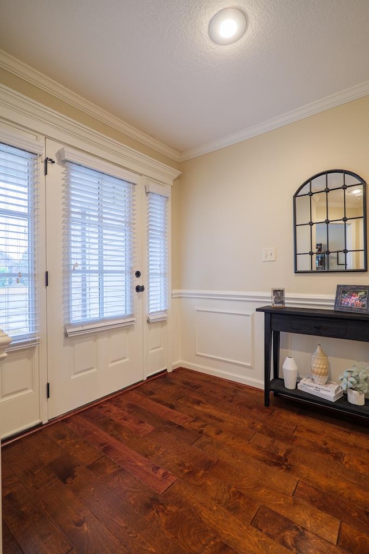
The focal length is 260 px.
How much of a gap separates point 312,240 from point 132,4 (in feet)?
6.54

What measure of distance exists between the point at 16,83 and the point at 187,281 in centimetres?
226

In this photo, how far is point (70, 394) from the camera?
210 centimetres

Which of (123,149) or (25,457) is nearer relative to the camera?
(25,457)

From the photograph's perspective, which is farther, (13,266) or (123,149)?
(123,149)

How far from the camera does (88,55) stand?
1.73m

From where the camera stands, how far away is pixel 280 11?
1445 millimetres

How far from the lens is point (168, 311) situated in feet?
9.87

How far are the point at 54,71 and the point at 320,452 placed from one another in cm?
312

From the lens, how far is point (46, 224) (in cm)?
194

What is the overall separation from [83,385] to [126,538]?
126 centimetres

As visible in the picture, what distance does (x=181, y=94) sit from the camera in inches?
83.1

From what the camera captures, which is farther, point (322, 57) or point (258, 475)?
point (322, 57)

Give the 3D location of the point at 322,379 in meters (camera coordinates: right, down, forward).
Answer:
(1.09, 0.81, 2.06)

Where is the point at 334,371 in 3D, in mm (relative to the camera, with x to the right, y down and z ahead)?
(1250, 784, 2164)

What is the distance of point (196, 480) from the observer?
140 cm

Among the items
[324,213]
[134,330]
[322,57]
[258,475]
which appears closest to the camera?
[258,475]

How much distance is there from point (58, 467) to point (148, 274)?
1709 millimetres

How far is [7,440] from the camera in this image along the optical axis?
1736 mm

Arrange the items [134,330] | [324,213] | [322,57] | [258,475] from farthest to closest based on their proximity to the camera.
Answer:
[134,330] → [324,213] → [322,57] → [258,475]

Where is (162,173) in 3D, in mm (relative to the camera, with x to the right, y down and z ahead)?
(-246, -1142, 2887)

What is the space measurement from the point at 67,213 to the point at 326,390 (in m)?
2.42

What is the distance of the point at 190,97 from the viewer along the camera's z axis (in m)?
2.15
